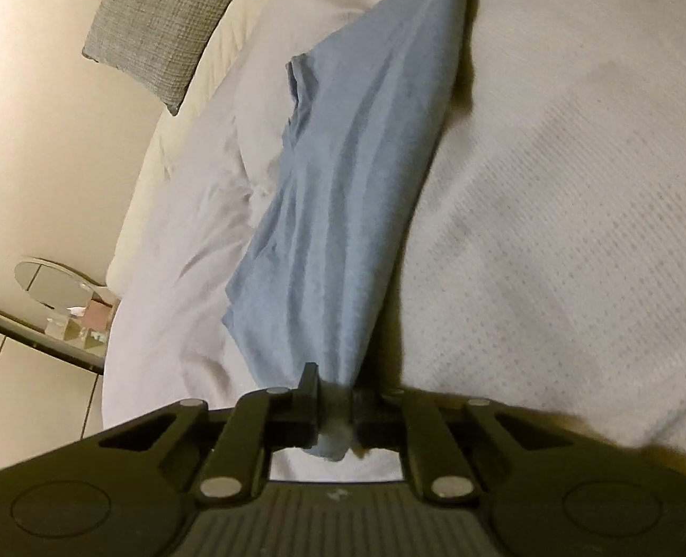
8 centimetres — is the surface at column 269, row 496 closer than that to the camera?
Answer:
yes
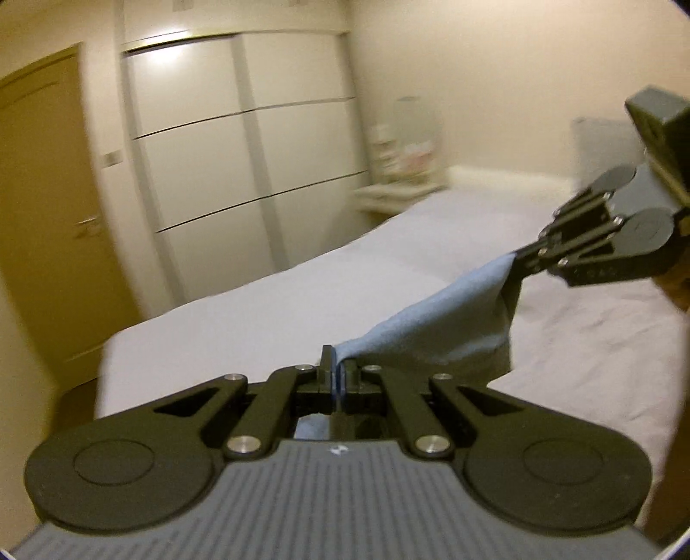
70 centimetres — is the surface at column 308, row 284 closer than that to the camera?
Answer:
no
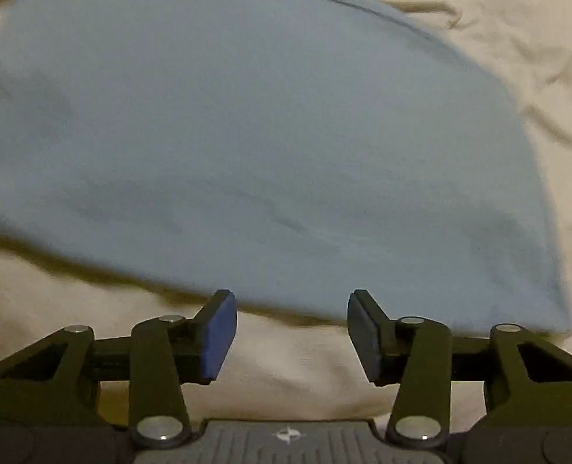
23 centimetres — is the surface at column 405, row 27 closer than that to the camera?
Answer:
no
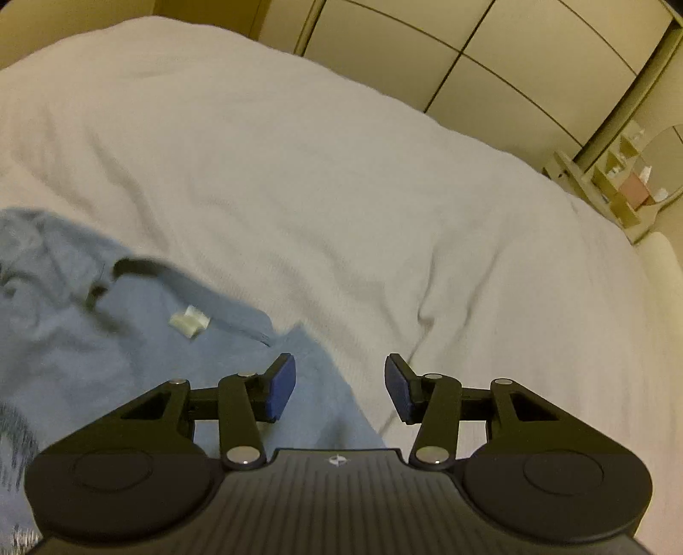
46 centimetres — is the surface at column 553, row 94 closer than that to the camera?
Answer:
no
